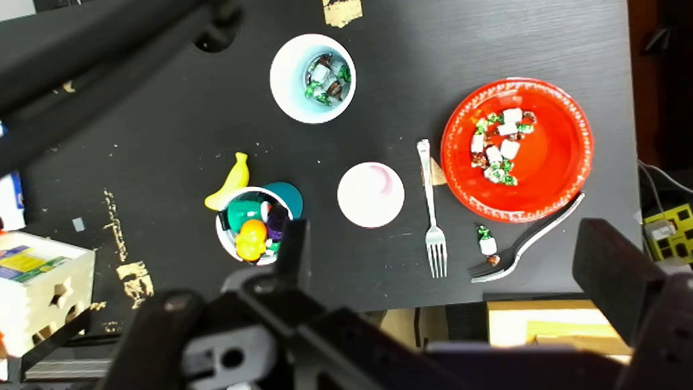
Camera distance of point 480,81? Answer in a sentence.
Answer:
By my estimate, point 480,81 is 63.3 cm from the camera.
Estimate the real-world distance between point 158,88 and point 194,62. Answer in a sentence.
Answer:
Point 194,62 lies at a distance from point 158,88 of about 6.7 cm.
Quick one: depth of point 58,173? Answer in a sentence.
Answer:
Point 58,173 sits 75.5 cm from the camera.
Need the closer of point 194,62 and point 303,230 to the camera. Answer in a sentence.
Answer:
Weighing point 194,62 against point 303,230 for camera distance, the nearer is point 303,230.
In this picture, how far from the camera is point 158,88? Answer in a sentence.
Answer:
Seen from the camera, point 158,88 lies at a depth of 69.9 cm.
